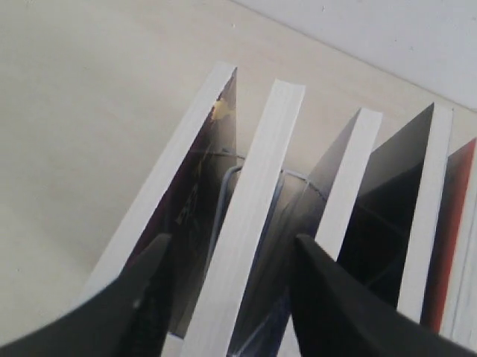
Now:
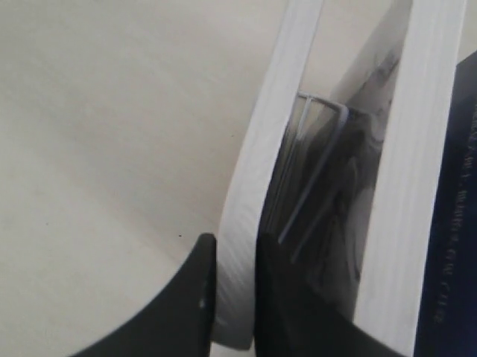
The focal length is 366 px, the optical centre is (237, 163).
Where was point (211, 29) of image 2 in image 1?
[171, 108]
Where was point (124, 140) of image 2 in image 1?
[90, 199]
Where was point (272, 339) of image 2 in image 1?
on the gripper
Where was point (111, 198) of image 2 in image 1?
[75, 249]
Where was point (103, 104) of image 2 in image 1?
[75, 169]
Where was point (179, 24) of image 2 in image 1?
[145, 103]
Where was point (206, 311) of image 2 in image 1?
on the gripper
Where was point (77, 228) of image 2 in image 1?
[42, 277]
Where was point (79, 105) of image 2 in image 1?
[55, 169]
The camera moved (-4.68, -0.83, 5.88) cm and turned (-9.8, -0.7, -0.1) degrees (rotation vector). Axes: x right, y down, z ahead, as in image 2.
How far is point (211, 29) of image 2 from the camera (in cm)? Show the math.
In image 1: (171, 108)
Lens distortion: small
Corrected for the turn = (171, 108) rotated by (9.8, 0.7, 0.1) degrees = (173, 42)
Disparity in x = 173 - 211 = -38 px
Pixels from centre = 173 - 237 = -64 px
Depth = (focal length * move right - pixels from centre * move ahead) / disparity = (366 * (-4.68) - (-64) * 5.88) / (-38) = (-1712.88 - (-376.32)) / (-38) = -1336.56 / (-38) = 35.2 cm
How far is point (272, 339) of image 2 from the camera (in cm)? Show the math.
In image 1: it moves with the camera, so can't triangulate
Depth by eye ~ 7.8 cm
